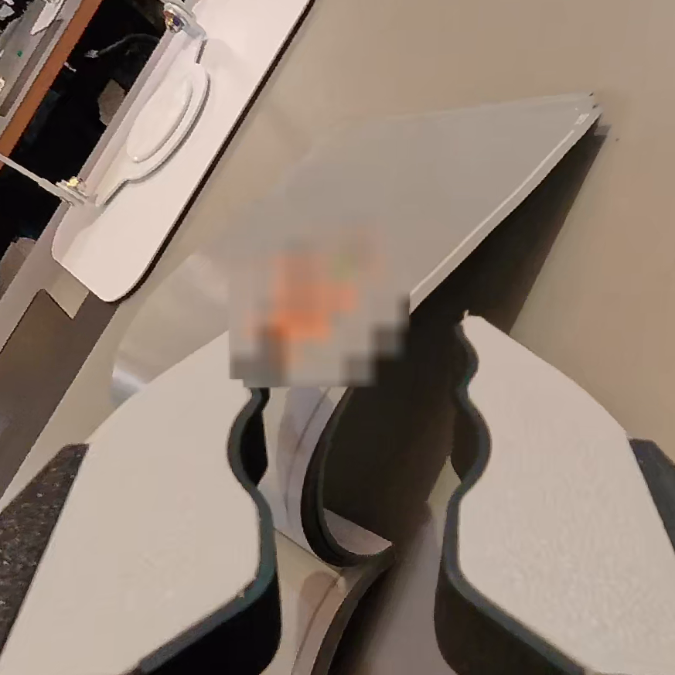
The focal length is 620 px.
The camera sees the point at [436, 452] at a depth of 18 cm.
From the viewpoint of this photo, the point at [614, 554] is 7 cm away.
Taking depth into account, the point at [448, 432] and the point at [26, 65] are 170 cm apart.
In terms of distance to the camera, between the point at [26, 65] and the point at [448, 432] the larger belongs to the point at [26, 65].
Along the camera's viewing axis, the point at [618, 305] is 16 cm out.
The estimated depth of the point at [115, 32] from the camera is 154 cm.
